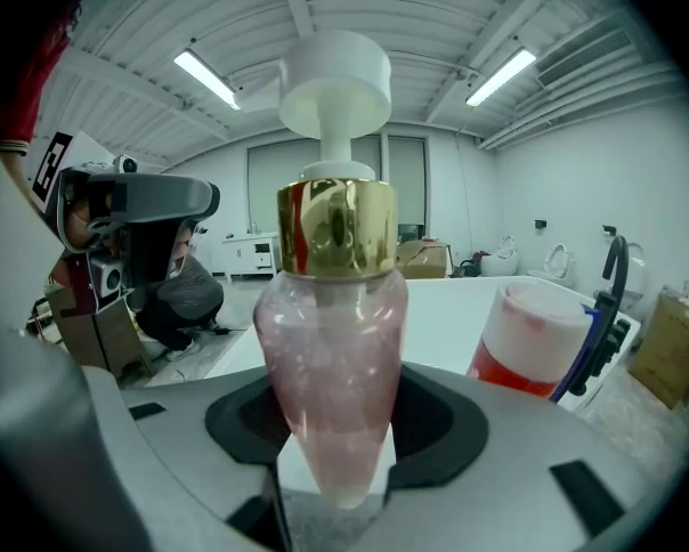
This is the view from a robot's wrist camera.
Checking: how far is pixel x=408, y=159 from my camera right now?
It's 112.7 inches away.
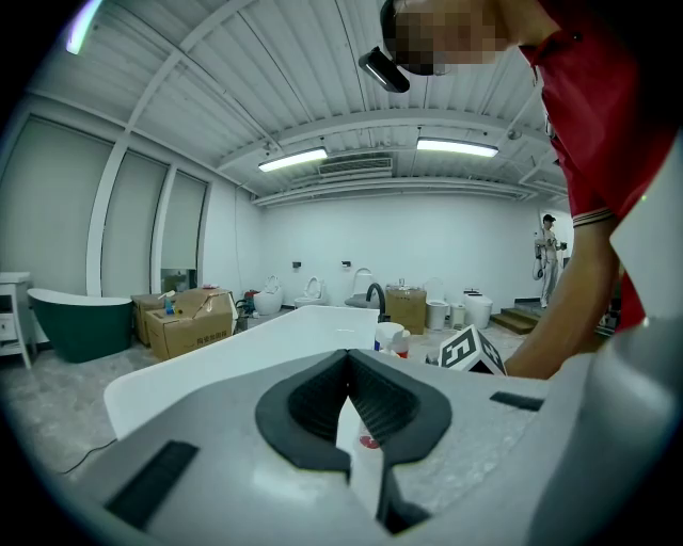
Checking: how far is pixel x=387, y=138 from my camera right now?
It's 80.3 inches away.
